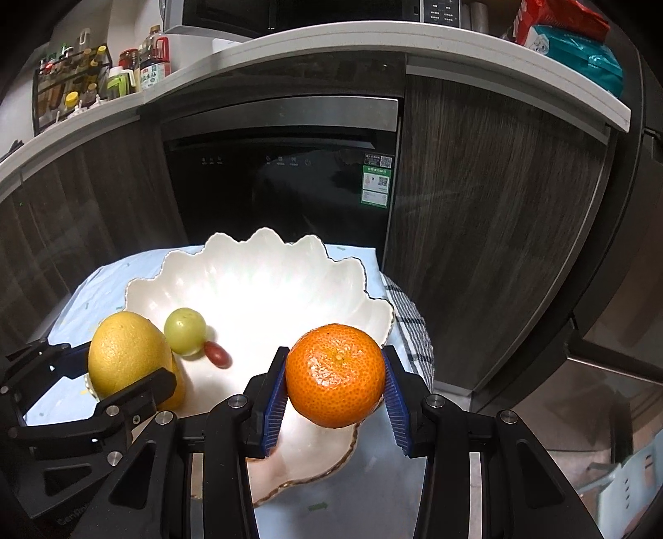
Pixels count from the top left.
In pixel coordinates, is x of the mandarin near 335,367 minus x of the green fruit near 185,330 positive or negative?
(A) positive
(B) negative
A
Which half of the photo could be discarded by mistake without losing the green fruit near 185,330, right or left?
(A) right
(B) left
A
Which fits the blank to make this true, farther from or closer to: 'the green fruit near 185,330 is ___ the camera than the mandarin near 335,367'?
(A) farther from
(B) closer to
A
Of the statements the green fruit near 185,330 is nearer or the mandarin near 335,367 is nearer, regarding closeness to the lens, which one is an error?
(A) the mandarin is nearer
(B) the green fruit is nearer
B
